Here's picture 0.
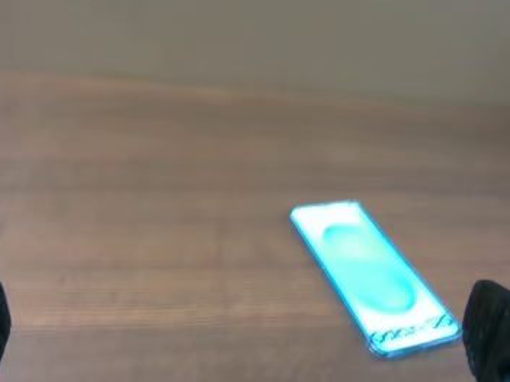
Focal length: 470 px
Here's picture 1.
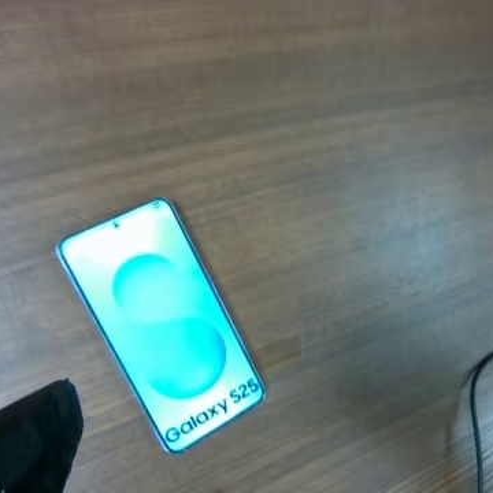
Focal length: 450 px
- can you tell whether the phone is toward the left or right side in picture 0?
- Right
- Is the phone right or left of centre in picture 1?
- Left
